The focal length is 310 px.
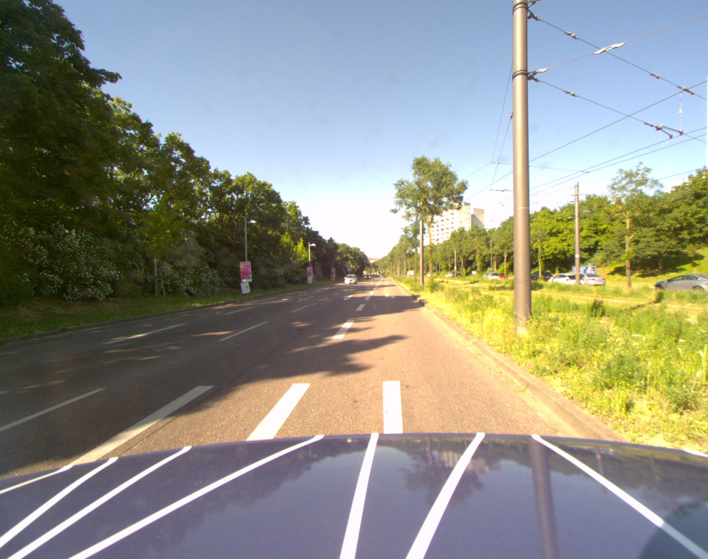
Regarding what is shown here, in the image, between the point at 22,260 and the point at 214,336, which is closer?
the point at 214,336

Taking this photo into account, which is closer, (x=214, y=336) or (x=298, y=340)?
(x=298, y=340)

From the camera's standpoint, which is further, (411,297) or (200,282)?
(200,282)

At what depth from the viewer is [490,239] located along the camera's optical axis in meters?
46.9

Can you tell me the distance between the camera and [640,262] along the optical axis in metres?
37.1

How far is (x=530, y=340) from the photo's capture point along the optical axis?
556 centimetres

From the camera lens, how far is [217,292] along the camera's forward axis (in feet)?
78.7

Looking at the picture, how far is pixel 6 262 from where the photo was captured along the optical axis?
13.5m

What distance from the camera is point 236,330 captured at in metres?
10.5

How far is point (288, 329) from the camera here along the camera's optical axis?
10.2 metres

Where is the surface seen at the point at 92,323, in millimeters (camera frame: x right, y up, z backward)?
(-9619, -1620, -12377)

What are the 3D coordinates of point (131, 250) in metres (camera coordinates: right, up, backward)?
(-13.90, 1.83, -20.84)

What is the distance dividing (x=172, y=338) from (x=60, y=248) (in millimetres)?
10680

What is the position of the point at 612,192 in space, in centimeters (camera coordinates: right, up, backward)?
(1700, 567, -1920)

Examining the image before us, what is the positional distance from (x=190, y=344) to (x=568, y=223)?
177 feet

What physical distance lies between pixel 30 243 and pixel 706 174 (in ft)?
192

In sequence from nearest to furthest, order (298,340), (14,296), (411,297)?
(298,340) < (14,296) < (411,297)

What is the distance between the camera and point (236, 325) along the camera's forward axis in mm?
11335

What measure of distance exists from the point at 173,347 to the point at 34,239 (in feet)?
39.9

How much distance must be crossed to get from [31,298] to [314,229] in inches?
1906

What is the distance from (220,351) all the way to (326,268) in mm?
67163

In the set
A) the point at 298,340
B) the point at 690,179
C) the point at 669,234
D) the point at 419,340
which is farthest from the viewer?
the point at 690,179

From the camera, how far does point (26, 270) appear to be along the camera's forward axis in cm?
1411
